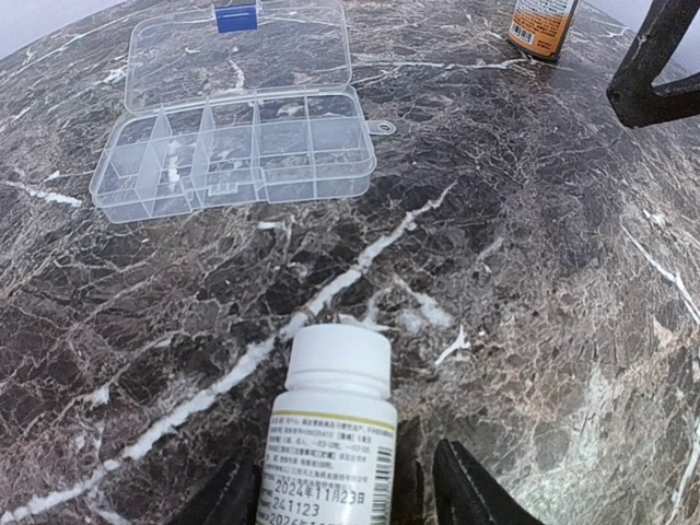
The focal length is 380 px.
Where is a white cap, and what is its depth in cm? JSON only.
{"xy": [336, 349], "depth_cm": 9.0}
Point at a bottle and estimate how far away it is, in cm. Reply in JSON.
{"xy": [331, 436], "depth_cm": 7.7}
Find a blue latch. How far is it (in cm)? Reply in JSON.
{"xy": [238, 16], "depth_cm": 18.7}
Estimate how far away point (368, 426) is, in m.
0.080
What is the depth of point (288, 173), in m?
0.151
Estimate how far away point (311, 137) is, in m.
0.180
